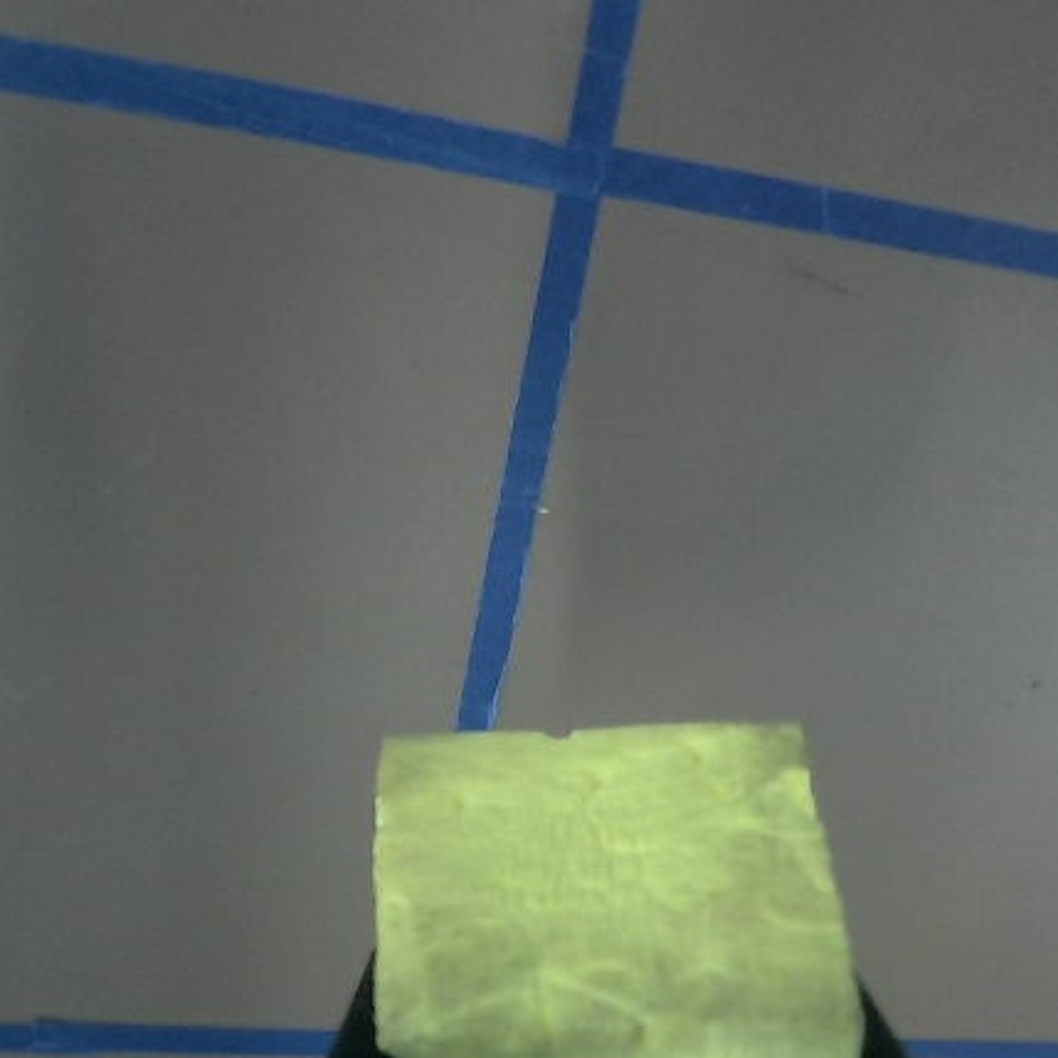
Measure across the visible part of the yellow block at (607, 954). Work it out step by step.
Real span ≈ 5.6 cm
Edges: (378, 954), (849, 954)
Span in pixels = 849 − 378 = 471 px
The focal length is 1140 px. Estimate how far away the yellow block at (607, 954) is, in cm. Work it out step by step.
Depth = focal length × real span ÷ span in pixels = 1140 × 5.6 ÷ 471 = 13.6 cm
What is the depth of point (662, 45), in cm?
23.3
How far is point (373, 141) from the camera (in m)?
0.232
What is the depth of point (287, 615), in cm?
26.8
